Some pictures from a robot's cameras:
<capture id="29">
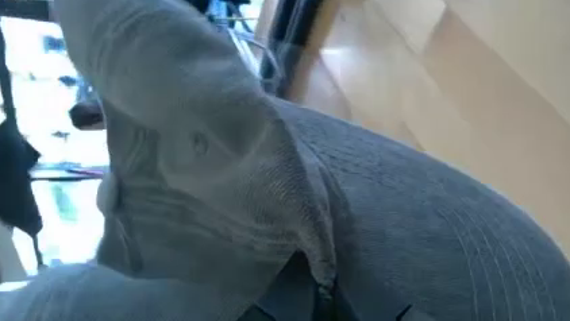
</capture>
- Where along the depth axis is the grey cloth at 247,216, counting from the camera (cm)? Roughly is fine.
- around 12 cm
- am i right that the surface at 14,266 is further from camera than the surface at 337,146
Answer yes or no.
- yes
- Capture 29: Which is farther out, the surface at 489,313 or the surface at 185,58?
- the surface at 185,58
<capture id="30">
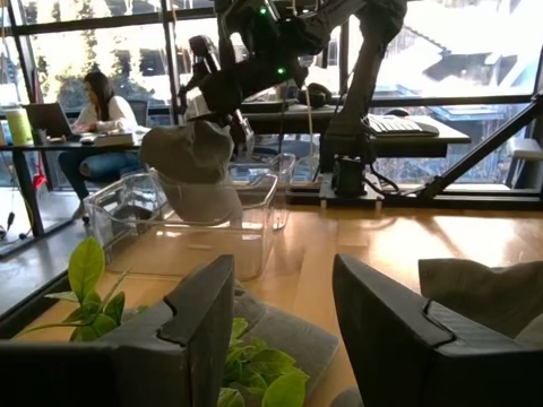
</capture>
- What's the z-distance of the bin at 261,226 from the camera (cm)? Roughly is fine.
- around 50 cm
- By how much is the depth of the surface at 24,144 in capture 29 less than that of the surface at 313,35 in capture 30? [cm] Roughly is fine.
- 32 cm
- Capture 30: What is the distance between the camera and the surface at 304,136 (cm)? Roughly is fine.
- around 119 cm
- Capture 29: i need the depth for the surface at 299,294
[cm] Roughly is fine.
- around 8 cm
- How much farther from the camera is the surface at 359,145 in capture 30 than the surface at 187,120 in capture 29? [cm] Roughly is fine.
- 61 cm
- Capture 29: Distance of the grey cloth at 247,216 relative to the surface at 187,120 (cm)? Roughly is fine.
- around 3 cm
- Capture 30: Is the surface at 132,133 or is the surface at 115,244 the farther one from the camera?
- the surface at 132,133
